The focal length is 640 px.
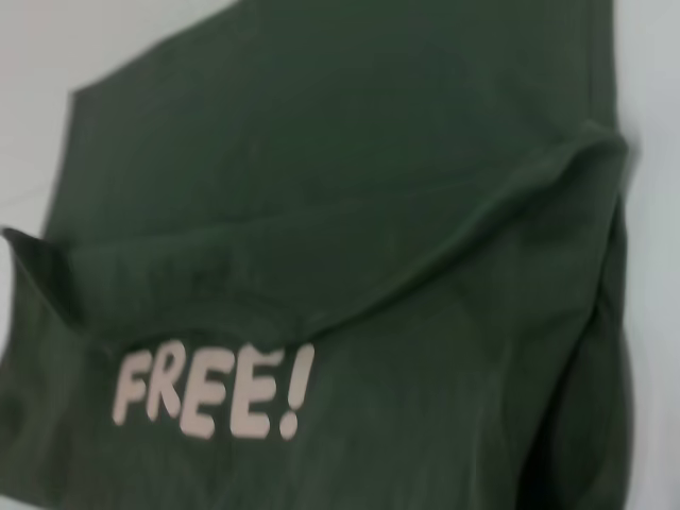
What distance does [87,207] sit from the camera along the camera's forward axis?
0.580m

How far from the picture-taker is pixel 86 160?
2.015 feet

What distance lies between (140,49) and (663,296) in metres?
0.535

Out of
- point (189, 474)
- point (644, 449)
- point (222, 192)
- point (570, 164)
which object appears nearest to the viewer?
point (644, 449)

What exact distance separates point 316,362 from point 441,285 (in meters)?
0.085

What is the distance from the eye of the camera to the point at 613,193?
28.2cm

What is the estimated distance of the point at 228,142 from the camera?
48.0cm

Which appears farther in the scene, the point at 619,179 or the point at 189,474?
the point at 189,474

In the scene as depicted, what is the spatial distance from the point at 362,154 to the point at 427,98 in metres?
0.050

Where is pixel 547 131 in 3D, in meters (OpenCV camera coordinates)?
(0.097, -0.061, 0.313)

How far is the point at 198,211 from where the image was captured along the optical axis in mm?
473

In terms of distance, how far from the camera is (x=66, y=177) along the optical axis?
62.8cm

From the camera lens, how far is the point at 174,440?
400mm

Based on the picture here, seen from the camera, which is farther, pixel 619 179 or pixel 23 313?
pixel 23 313

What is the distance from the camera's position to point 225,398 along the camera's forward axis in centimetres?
38.5

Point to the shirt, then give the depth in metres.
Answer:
(351, 191), 0.381 metres

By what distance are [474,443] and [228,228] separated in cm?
23.3

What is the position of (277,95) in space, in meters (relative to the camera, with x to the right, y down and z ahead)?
(-0.049, -0.115, 0.461)
